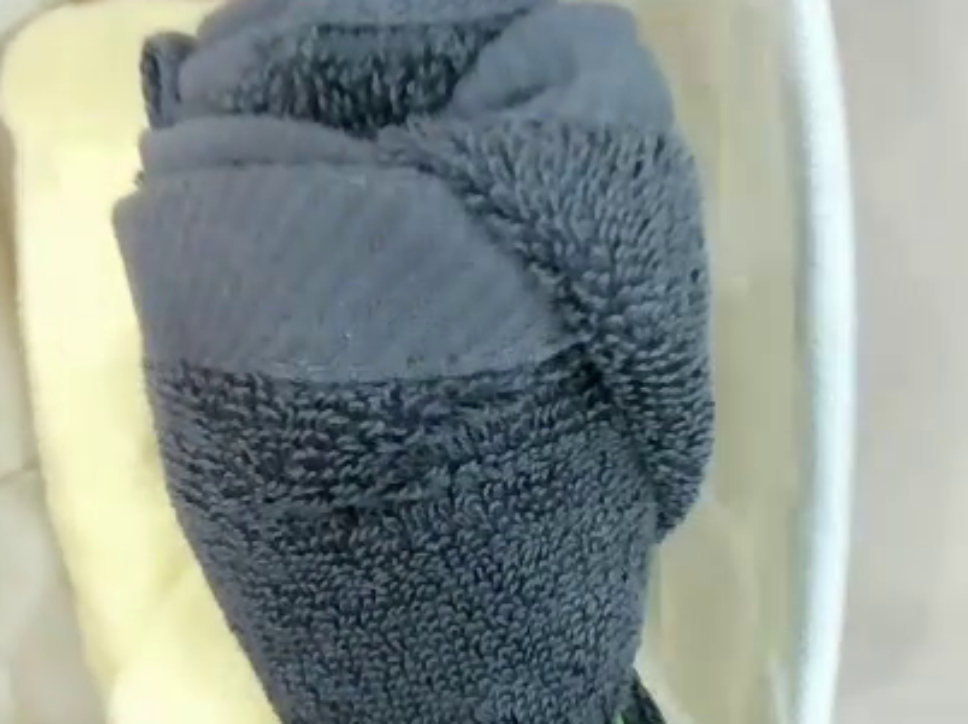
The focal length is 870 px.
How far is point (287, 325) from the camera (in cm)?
8.2
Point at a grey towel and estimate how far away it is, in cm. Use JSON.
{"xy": [410, 227], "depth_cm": 7.9}
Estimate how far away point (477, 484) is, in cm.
8.7
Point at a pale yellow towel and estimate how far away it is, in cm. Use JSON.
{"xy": [174, 677], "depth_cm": 22.2}
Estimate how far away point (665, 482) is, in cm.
9.8
